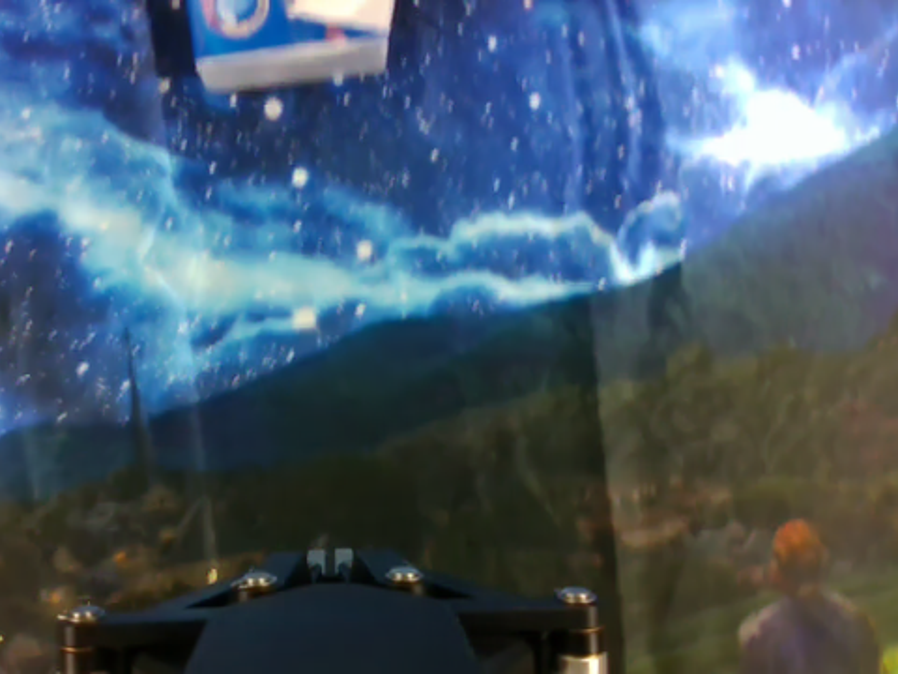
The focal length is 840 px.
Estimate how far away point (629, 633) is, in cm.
45.9
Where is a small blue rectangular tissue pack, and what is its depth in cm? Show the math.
Pixel: (268, 43)
Edges: (195, 46), (388, 46)
Apparent size = 388 − 195 = 193 px
Actual size ≈ 9.2 cm
Depth = focal length × actual size ÷ apparent size = 840 × 9.2 ÷ 193 = 40.0 cm
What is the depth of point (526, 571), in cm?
45.6
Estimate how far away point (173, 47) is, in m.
0.444
